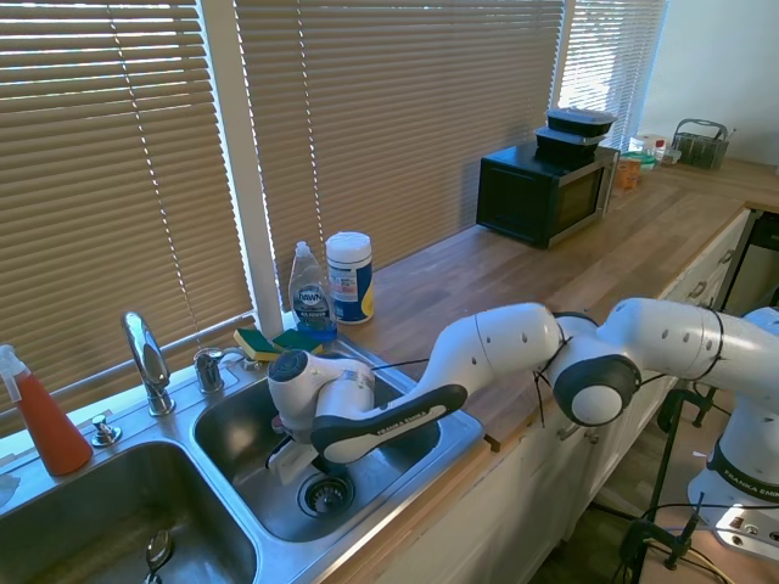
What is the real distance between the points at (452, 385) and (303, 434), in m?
0.311
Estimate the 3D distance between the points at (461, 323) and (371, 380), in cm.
19.6
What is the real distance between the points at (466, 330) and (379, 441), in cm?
21.9
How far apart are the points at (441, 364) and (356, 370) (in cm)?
16.6
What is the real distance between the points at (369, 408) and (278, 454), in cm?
21.1
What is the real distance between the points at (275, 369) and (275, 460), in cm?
18.9
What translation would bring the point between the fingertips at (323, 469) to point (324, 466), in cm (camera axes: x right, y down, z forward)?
0.6, -1.3, -2.2
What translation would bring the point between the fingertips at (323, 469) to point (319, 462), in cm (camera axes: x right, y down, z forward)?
-0.2, -2.8, -4.3
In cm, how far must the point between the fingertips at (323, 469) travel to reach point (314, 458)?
7.9
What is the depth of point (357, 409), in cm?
77.8
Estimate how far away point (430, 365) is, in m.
0.752
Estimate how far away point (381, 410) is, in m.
0.748
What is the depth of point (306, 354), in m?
0.822
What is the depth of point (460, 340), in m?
0.745
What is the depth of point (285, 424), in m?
0.872
